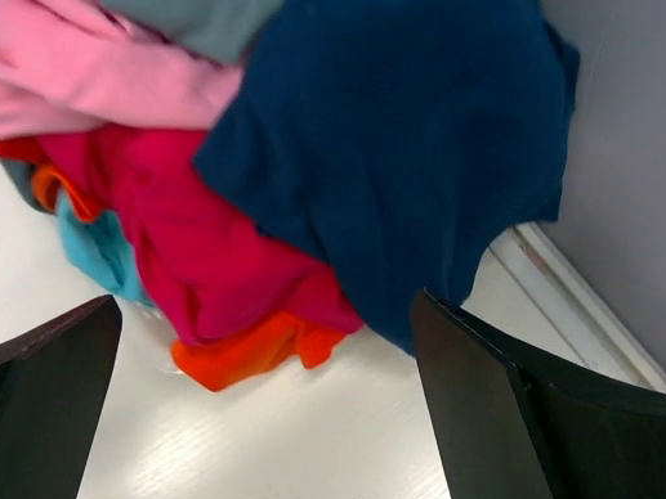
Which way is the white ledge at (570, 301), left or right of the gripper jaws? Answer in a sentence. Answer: With the gripper as reference, the white ledge at (570, 301) sits to the right.
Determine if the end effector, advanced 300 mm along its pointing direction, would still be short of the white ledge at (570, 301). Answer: nope
